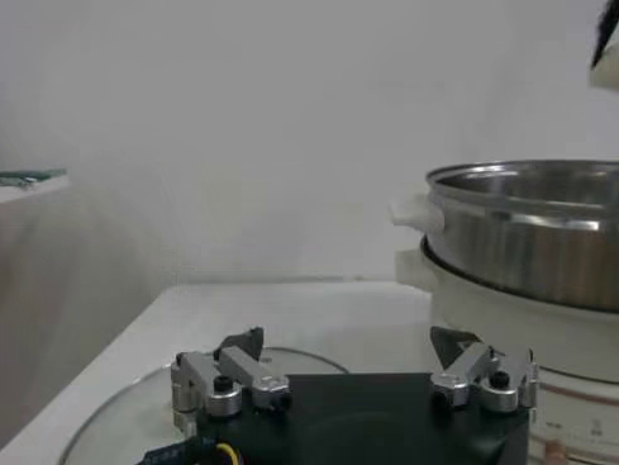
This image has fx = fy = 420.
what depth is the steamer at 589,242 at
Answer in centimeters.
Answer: 26.8 centimeters
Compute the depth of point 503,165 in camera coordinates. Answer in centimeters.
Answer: 49.0 centimeters
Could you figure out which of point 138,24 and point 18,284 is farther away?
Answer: Point 18,284
